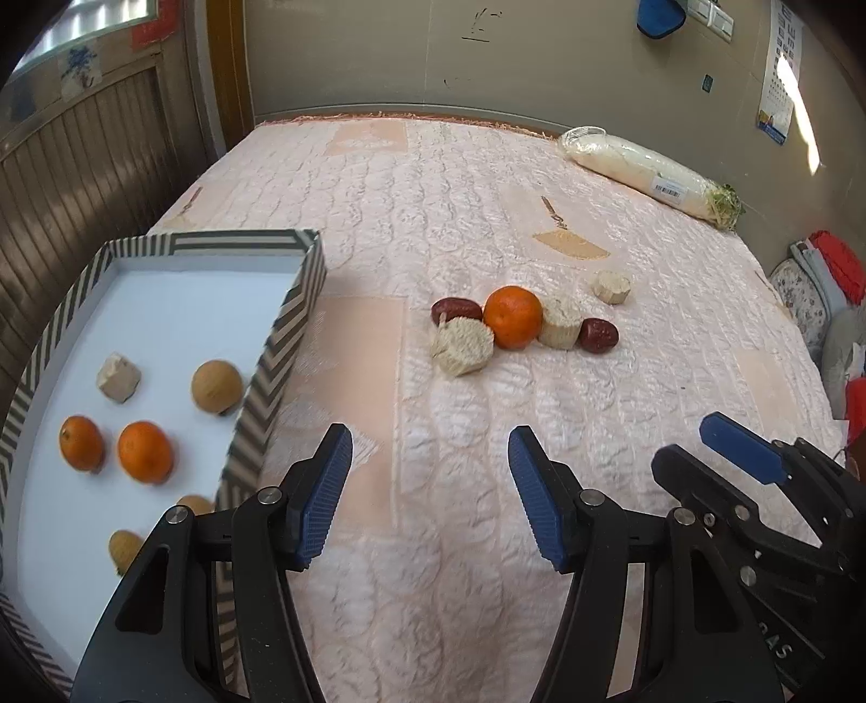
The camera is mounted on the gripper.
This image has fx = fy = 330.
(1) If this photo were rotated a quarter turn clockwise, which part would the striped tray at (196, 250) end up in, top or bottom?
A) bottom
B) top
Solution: B
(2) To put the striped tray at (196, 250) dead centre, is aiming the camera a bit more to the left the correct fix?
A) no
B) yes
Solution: B
